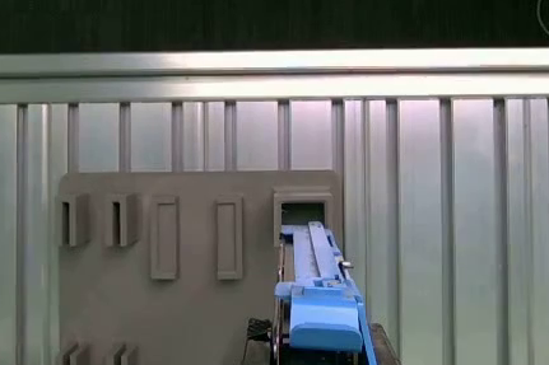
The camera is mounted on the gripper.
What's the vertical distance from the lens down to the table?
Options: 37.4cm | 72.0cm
37.4cm
